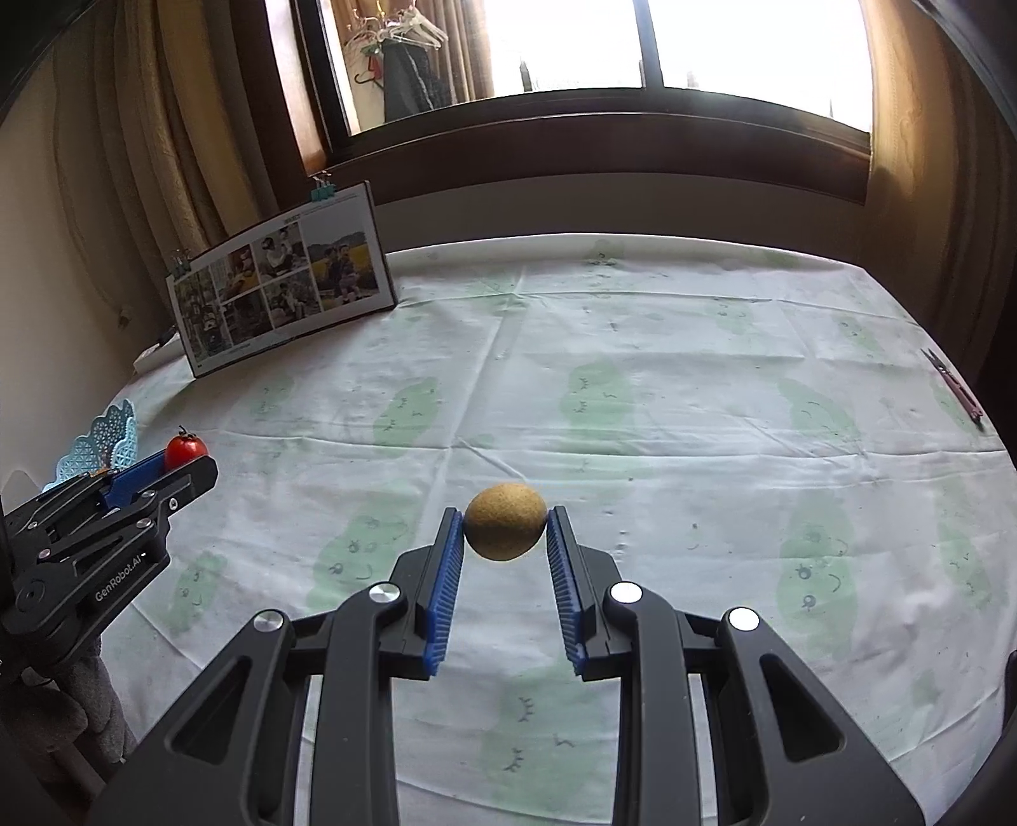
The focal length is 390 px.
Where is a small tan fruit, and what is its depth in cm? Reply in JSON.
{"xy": [503, 523], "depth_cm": 11.4}
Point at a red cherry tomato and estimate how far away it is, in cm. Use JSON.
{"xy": [185, 445], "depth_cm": 15.1}
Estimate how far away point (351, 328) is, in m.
0.37
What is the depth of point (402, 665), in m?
0.06
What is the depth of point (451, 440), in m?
0.23
